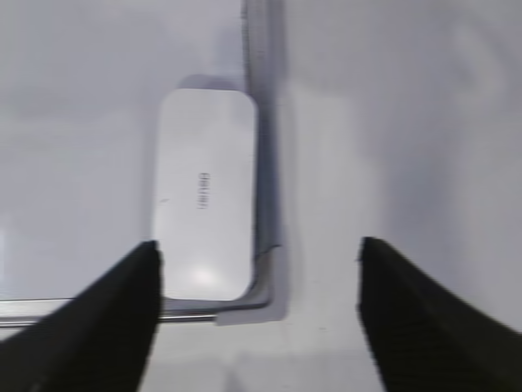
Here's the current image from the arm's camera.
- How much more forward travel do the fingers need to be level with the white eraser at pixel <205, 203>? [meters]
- That'd be 0.122 metres.
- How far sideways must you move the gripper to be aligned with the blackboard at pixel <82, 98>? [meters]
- It's 0.121 metres left.
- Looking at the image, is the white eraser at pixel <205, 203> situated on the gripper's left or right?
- It's left for the white eraser at pixel <205, 203>.
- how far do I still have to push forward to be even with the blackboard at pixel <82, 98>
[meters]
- It's 0.187 metres.
